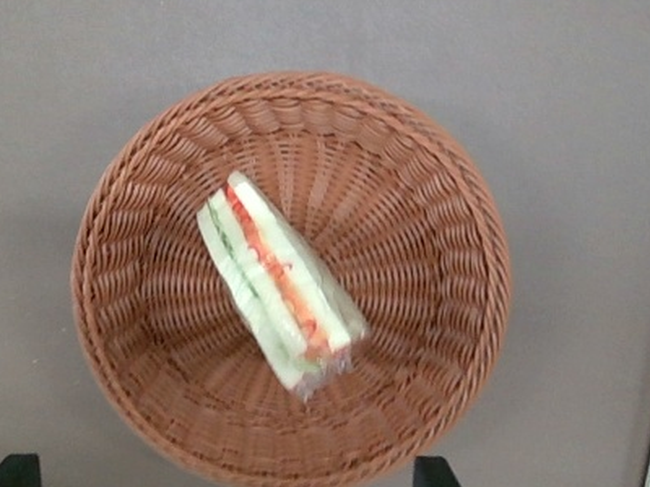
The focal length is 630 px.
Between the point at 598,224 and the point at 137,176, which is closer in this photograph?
the point at 137,176

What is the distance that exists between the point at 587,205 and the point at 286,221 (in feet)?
0.73

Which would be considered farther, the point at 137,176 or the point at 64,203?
the point at 64,203

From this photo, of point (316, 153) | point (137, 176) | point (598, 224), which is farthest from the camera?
point (598, 224)

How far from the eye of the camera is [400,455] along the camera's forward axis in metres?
0.45

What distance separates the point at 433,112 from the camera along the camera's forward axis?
0.46 meters

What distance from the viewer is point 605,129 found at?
0.47 metres

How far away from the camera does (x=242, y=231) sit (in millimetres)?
401

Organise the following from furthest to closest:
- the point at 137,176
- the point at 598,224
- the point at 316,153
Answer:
the point at 598,224, the point at 316,153, the point at 137,176

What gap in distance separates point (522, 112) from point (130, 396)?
0.34m

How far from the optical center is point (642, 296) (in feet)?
1.62

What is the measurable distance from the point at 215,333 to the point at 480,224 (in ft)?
0.67

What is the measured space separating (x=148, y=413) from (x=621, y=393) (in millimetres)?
364

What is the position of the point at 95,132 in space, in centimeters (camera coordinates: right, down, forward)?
(-16.6, -8.0, 44.6)

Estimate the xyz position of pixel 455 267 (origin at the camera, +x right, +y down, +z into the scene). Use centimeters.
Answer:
(9.1, 1.7, 45.3)

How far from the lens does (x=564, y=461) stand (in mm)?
515

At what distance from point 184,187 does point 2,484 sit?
33.4 centimetres

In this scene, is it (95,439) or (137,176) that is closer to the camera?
(137,176)

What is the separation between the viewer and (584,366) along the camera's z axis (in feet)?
1.64

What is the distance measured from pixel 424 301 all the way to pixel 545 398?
0.13m

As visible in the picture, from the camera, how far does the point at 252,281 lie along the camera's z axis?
380mm

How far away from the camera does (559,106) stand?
1.517ft

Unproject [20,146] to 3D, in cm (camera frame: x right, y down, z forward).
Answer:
(-22.2, -7.0, 44.4)
